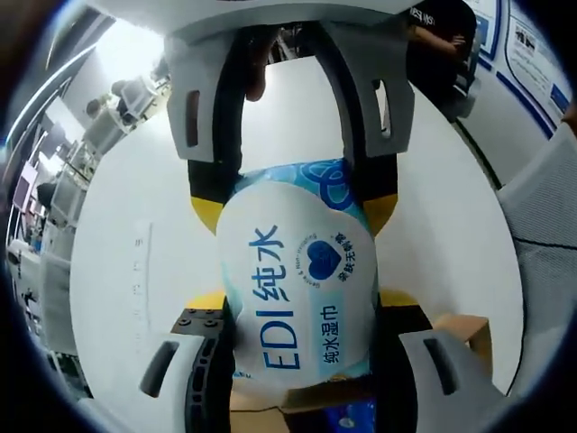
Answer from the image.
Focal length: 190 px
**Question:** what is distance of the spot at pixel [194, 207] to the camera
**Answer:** About 9.8 cm.

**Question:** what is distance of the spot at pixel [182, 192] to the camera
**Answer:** About 27.1 cm.

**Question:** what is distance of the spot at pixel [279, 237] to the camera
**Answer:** About 8.3 cm.

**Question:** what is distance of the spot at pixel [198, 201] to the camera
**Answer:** About 9.5 cm.

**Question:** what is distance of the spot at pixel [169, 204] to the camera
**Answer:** About 26.6 cm.

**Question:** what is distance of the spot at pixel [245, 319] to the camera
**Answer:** About 7.6 cm.

